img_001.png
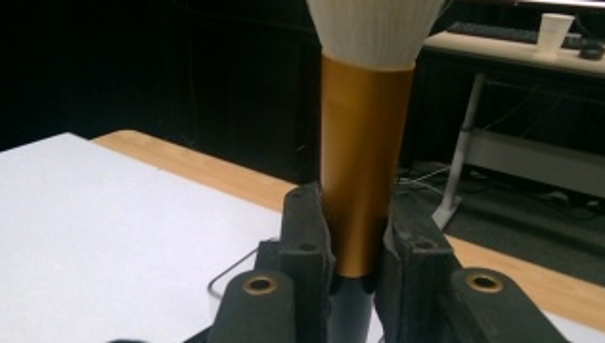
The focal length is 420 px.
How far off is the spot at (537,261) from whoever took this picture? 1.51 m
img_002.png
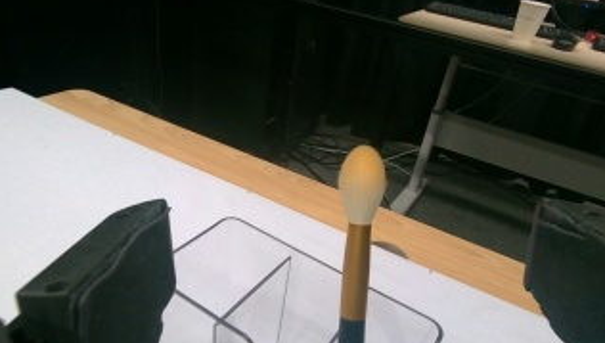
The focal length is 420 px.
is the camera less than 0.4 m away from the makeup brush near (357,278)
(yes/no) yes
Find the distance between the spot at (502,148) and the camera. 1.59 m
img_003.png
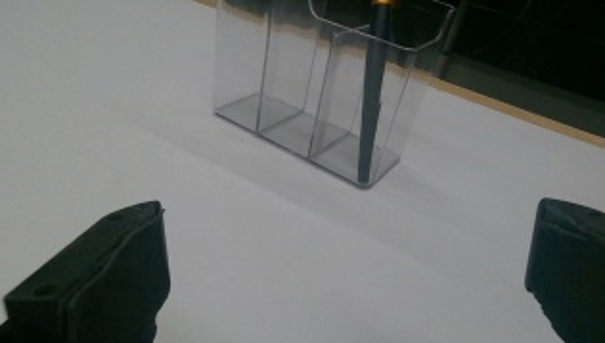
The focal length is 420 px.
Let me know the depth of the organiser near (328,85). 0.24 m
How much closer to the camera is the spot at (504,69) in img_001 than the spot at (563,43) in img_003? 0.50 m
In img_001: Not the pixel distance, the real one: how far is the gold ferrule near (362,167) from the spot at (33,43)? 1.41 m
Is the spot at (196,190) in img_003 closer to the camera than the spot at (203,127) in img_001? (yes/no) yes
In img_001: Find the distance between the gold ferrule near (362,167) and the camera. 0.08 m
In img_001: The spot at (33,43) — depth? 1.21 m
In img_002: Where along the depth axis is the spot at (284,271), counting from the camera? 0.22 m
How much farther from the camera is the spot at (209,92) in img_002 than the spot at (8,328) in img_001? 1.36 m
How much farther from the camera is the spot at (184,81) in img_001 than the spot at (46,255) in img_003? 1.38 m
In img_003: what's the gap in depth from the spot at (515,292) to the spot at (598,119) 1.31 m
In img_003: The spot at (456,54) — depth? 1.67 m
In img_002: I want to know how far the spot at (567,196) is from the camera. 1.86 m
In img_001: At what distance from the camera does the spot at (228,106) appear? 1.67 m
